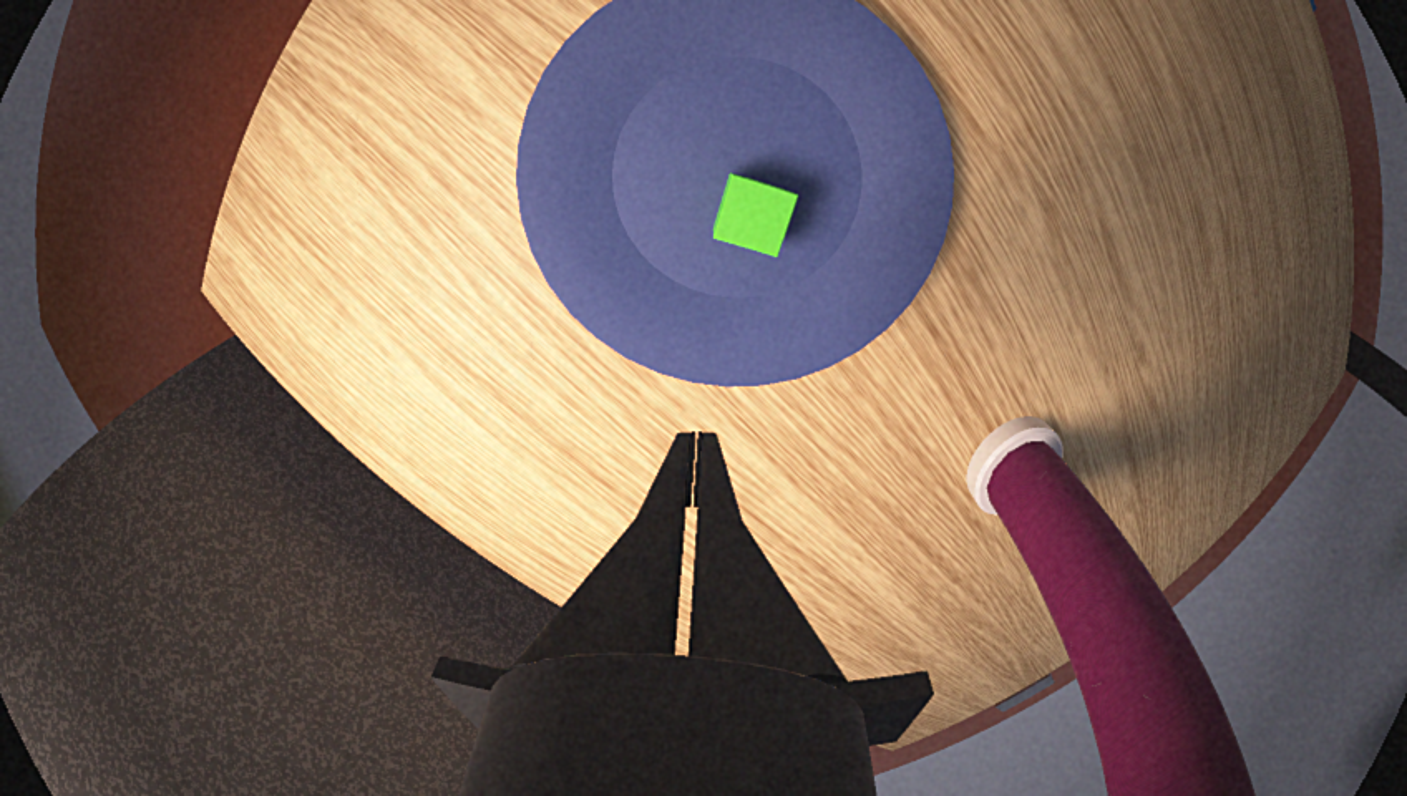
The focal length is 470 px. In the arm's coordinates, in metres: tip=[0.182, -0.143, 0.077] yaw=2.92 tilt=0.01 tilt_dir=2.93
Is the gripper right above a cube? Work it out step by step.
Cube: at (754, 214)
Going straight down, the gripper lands at: (702, 311)
Error right in the image ≈ 0.028 m
Error up in the image ≈ 0.062 m
Image right, in the arm's axes = (cos(yaw), sin(yaw)) = (cos(2.92), sin(2.92)) = (-0.976, 0.220)
Image up, in the arm's axes = (-sin(yaw), cos(yaw)) = (-0.220, -0.976)
Move = error right × image right + error up × image up = 0.028 × (-0.976, 0.220) + 0.062 × (-0.220, -0.976) = (-0.041, -0.054) m
New position = tip + move = (0.182, -0.143) + (-0.041, -0.054) = (0.141, -0.197) m
Distance to move = √((-0.041)² + (-0.054)²) = 0.068 m
Lined up (within 0.02 m)? 0.068 ≥ 0.02, so no
